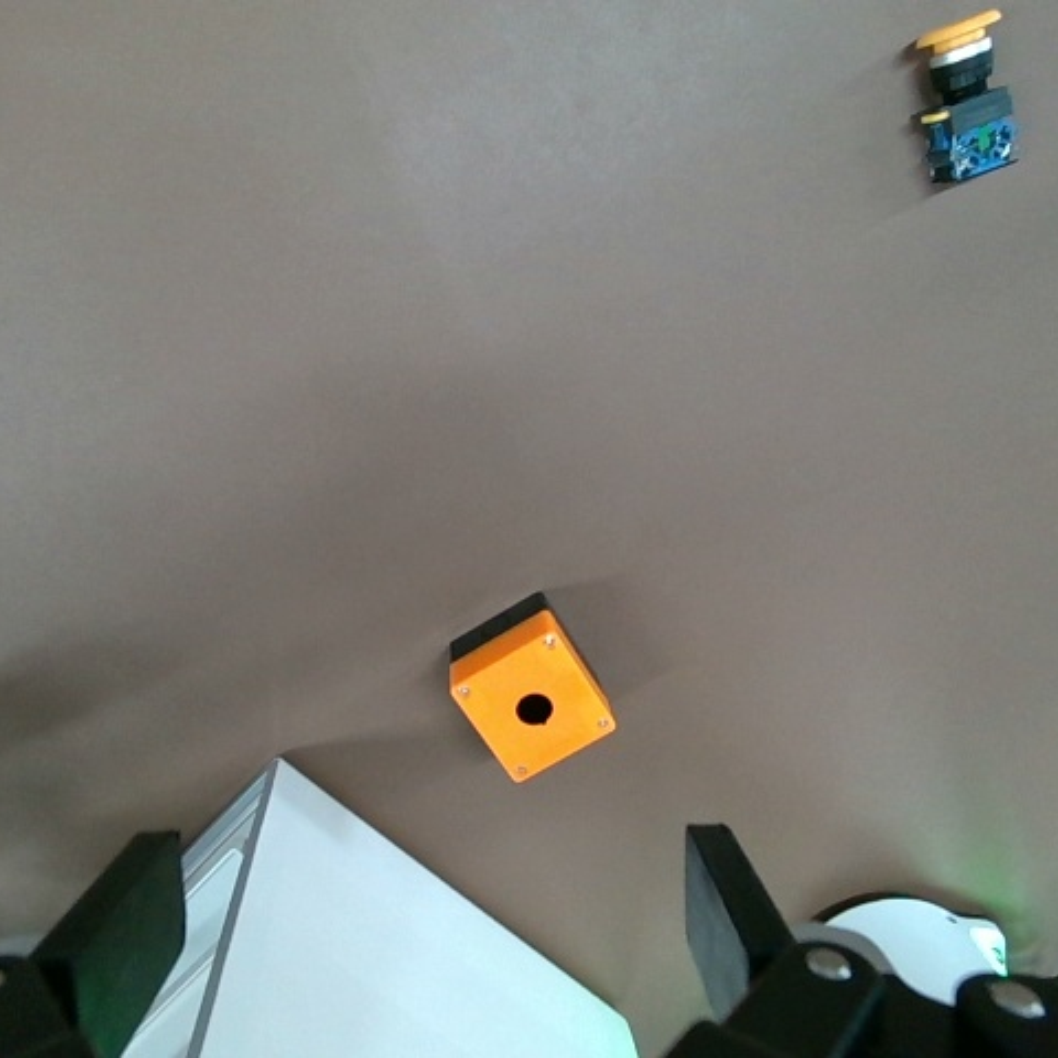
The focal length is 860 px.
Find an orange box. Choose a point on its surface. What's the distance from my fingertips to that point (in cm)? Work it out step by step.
Where the fingertips would meet: pixel (433, 843), depth ≈ 16.4 cm
Orange box: pixel (525, 688), depth ≈ 50.0 cm
Forward = object depth - fingertip depth = 50.0 - 16.4 = 33.6 cm
Right of the fingertips ≈ 3.2 cm
Down from the fingertips ≈ 3.2 cm
Straight-line distance = sqrt(forward^2 + right^2 + down^2) = sqrt(33.6^2 + 3.2^2 + 3.2^2) = 33.9 cm
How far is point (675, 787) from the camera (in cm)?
60.0
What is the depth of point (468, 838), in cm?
60.4
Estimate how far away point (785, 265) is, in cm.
49.2
